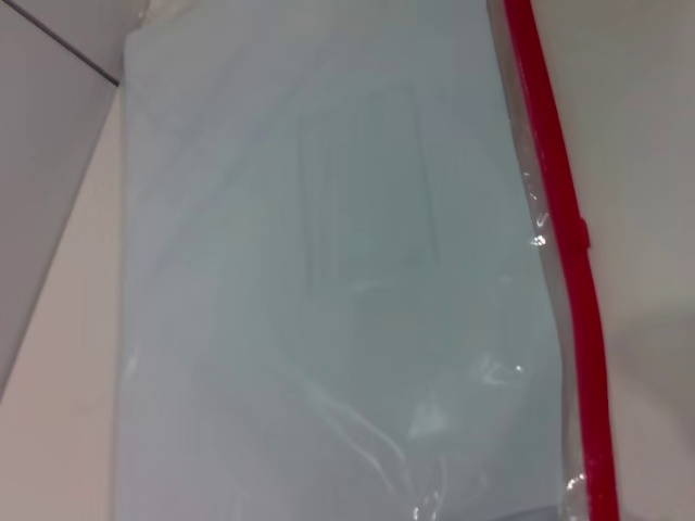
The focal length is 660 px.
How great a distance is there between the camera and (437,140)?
0.949 feet

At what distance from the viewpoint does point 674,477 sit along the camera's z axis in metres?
0.211

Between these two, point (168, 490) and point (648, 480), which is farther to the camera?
point (168, 490)

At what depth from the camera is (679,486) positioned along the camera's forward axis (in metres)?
0.209

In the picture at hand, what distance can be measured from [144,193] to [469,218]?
18.8 centimetres

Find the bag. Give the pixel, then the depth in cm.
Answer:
(327, 283), 29.3 cm

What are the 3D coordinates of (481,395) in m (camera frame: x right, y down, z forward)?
(0.052, 0.049, 0.246)

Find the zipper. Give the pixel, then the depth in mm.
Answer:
(580, 270), 244 mm

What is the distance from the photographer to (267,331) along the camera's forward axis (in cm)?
30.0

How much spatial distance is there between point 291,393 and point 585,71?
18.0cm

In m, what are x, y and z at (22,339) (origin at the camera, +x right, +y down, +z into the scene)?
(-0.179, 0.043, 0.377)

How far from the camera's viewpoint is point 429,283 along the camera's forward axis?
270mm

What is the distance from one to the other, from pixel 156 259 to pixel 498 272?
181mm

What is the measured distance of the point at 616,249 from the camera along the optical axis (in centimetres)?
24.1

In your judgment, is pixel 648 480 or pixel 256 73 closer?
pixel 648 480

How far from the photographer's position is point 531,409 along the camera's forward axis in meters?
0.236

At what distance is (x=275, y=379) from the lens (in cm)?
29.0

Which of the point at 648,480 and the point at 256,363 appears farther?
the point at 256,363

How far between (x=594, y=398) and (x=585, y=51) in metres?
0.140
